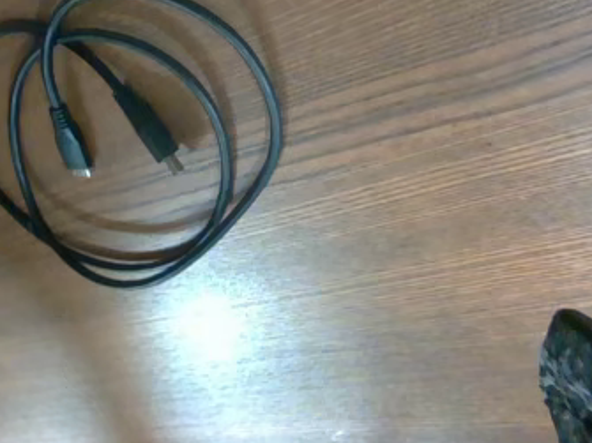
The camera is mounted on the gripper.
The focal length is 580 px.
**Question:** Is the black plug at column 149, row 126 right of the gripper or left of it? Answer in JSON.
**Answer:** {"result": "left"}

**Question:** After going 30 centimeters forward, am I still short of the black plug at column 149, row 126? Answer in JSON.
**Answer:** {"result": false}

